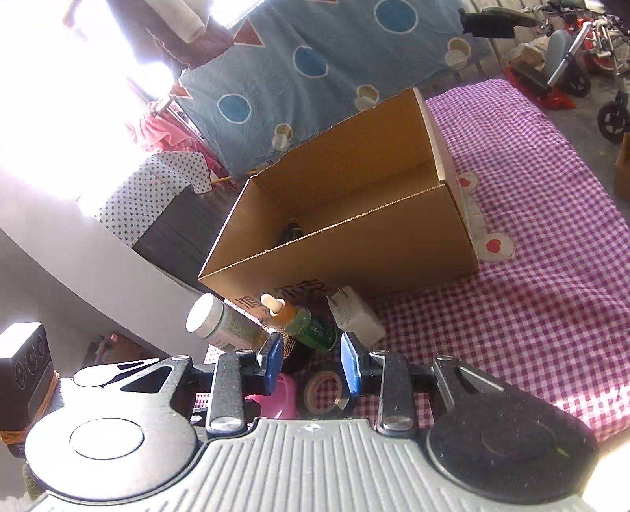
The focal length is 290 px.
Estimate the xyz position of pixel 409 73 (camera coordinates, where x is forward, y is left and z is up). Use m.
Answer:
(1.150, -0.468, 0.946)

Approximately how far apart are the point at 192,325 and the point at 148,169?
3.623 ft

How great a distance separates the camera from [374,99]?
130.1 cm

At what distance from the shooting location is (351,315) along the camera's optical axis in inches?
9.38

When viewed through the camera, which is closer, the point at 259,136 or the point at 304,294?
the point at 304,294

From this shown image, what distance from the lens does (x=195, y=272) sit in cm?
122.2

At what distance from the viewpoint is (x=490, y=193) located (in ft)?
0.863

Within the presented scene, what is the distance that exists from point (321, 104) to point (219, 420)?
5.204 feet

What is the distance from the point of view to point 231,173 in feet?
5.802

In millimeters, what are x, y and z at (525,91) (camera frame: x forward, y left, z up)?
(580, -628, 525)

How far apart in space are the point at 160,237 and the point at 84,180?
0.855 meters

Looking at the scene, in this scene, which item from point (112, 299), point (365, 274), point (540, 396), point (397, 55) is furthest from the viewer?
point (397, 55)

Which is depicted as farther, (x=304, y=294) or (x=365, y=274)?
(x=304, y=294)

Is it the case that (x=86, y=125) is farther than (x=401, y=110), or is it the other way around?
(x=86, y=125)

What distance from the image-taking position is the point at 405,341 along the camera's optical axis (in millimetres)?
238

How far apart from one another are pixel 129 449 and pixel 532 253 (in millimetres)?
279

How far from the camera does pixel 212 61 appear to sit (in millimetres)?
1225

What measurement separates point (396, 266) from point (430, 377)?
0.551 feet

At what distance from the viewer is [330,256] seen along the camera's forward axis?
0.249 m

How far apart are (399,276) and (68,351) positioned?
58.93 inches

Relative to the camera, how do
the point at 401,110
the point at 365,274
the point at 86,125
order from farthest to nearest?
1. the point at 86,125
2. the point at 401,110
3. the point at 365,274

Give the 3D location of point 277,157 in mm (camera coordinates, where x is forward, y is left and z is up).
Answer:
(1678, 212, 666)

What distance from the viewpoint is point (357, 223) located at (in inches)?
8.29
